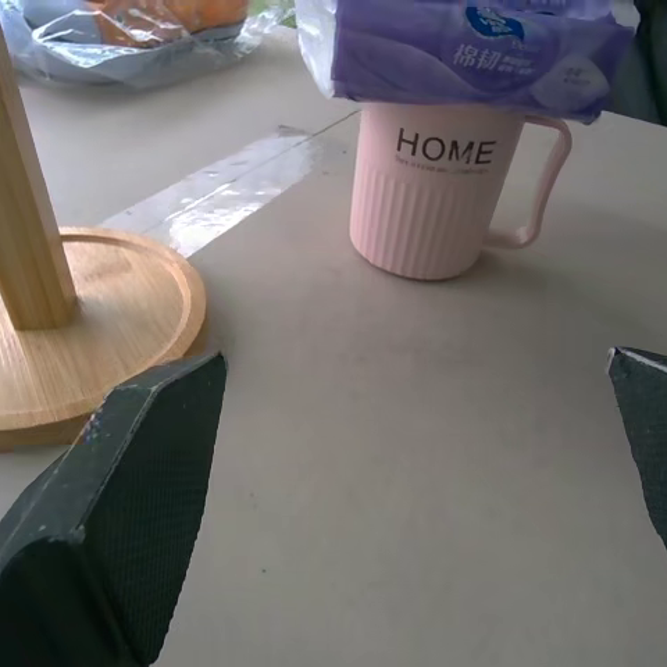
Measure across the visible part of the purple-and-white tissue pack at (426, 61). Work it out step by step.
Actual span ≈ 12.5 cm
Endpoints: (306, 61), (619, 61)
Span in pixels = 619 − 306 = 313 px
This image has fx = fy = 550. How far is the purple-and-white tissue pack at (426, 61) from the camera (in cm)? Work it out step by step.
Distance from the camera = focal length × actual span / span in pixels = 550 × 12.5 / 313 = 22.0 cm
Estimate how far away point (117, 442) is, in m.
0.063
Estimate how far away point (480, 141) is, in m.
0.239
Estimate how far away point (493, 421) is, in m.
0.226
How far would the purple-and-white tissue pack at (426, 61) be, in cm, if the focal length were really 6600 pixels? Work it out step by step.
Distance from the camera = focal length × actual span / span in pixels = 6600 × 12.5 / 313 = 263.6 cm
